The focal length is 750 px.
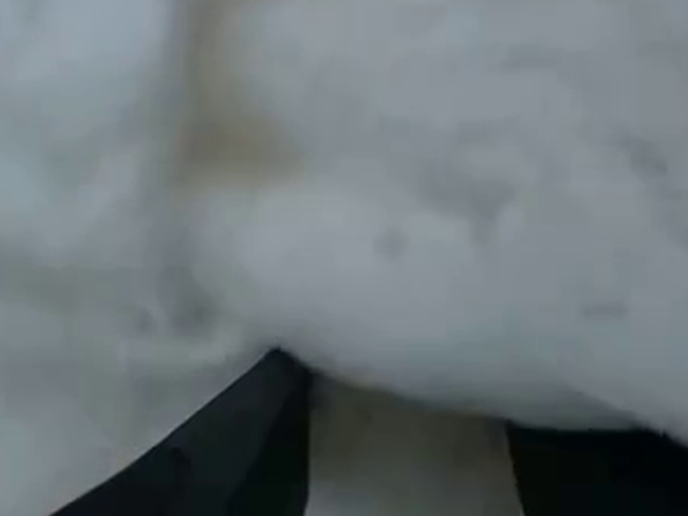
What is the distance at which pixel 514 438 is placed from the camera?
3.91 inches

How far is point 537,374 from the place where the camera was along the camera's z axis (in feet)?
0.30

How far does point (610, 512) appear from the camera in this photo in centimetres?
7.4

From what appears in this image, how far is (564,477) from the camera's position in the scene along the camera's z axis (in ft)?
0.28

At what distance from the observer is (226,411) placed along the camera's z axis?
0.264 feet

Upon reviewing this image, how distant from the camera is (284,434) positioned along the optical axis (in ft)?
0.27

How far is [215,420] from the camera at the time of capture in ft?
0.26

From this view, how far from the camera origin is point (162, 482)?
2.56 inches

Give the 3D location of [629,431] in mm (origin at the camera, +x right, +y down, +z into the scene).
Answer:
(29, 18, 77)
